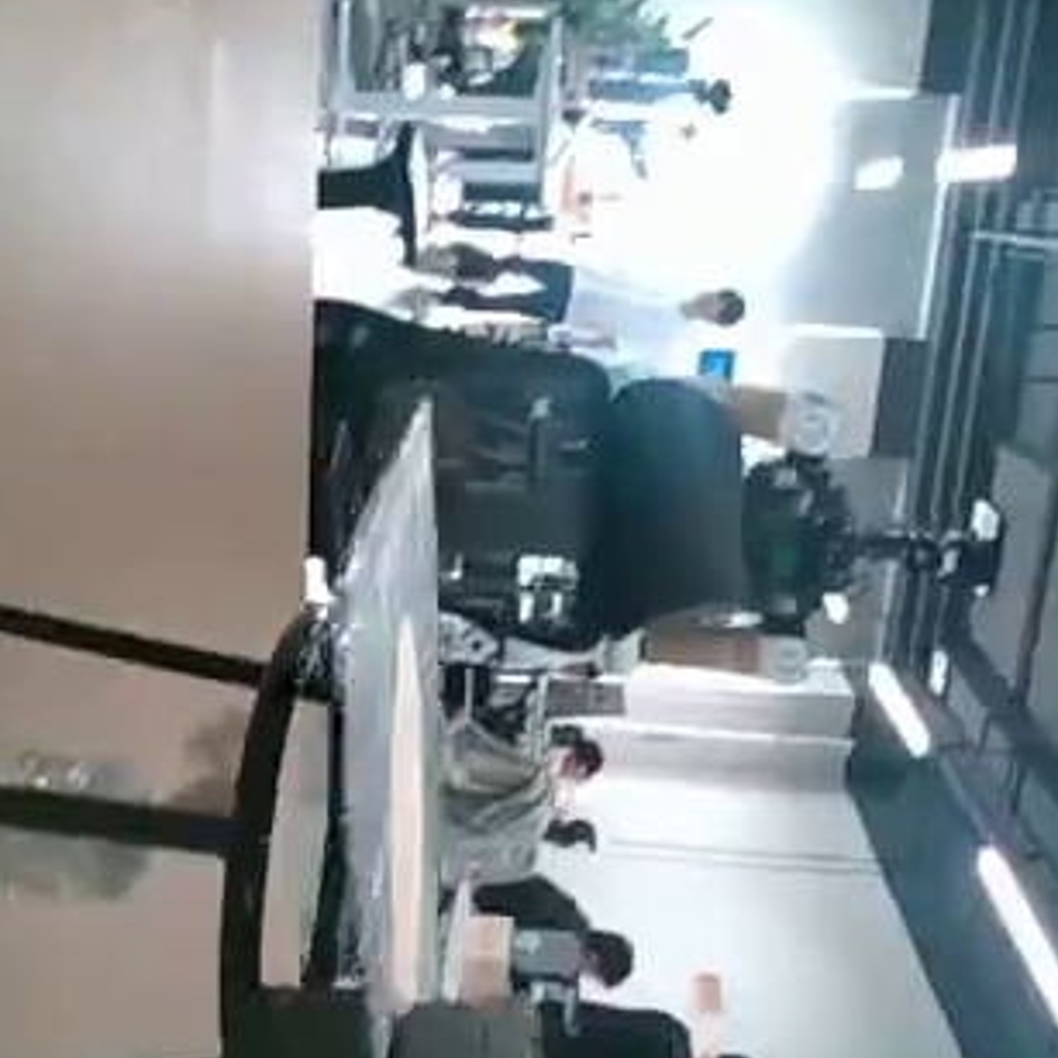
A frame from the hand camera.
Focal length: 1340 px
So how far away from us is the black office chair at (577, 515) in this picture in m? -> 1.888 m
